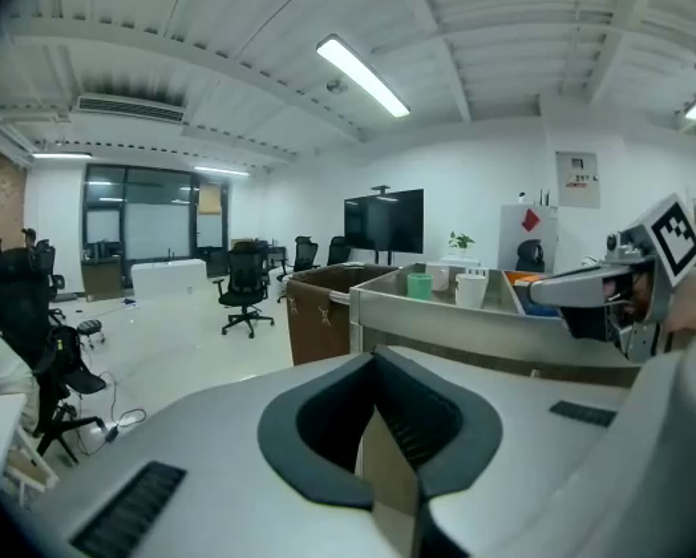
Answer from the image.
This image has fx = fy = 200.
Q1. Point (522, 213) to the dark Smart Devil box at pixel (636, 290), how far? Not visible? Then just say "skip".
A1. skip

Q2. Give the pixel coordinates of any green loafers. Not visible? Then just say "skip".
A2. skip

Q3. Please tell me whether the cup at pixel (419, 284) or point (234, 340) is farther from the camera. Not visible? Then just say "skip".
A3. Point (234, 340) lies farther out.

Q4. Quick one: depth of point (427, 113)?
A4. I'd estimate 6 feet.

